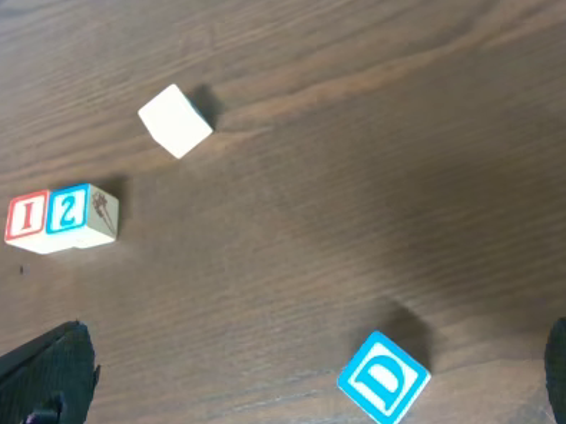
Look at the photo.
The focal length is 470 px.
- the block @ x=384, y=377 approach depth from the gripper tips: 7.7 centimetres
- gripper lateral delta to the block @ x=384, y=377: 3.1 centimetres to the right
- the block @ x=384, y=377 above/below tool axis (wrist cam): 8.7 centimetres down
